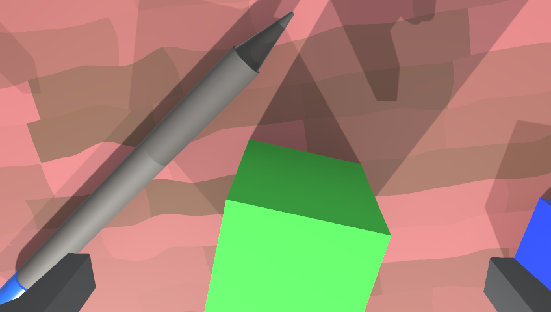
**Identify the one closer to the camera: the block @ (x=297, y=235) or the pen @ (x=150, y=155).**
That would be the block.

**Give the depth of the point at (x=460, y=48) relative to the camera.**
Roughly 4.7in from the viewpoint.

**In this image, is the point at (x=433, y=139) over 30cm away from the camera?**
No

